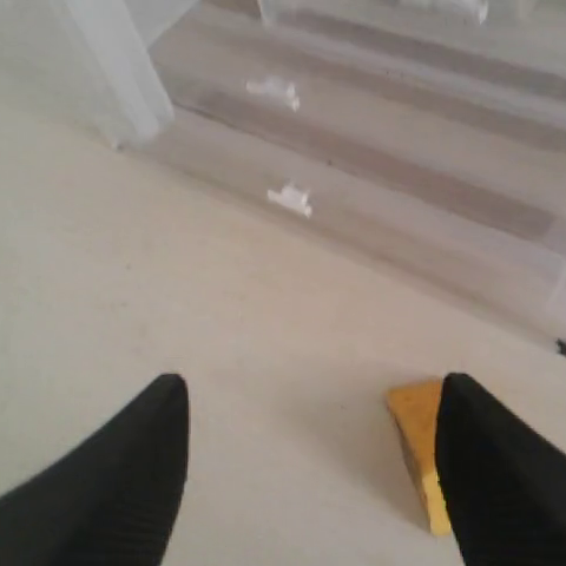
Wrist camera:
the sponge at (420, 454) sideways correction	Right by 46 mm
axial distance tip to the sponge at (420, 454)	107 mm
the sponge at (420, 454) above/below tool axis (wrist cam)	Down by 98 mm
